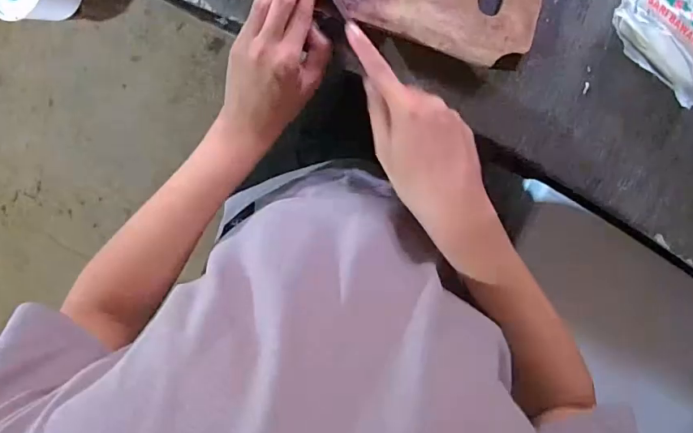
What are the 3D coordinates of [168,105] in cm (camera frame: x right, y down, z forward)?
(-53.1, -33.1, 140.2)

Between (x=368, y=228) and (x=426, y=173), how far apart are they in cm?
6.7

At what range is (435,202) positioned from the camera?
1.270 feet

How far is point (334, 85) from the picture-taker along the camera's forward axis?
1.961 ft

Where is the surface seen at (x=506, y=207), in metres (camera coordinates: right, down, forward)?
(0.203, -0.007, 0.608)

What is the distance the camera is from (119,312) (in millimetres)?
401

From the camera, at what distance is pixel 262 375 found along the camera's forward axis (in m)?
0.26

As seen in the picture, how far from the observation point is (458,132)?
38.9 cm

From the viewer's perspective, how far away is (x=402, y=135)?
1.273 feet

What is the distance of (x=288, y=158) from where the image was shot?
601 millimetres

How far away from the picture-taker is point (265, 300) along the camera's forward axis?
1.066ft

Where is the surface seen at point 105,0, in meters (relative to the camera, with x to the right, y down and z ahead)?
(-0.757, -0.692, 1.352)

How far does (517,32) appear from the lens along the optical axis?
16.63 inches
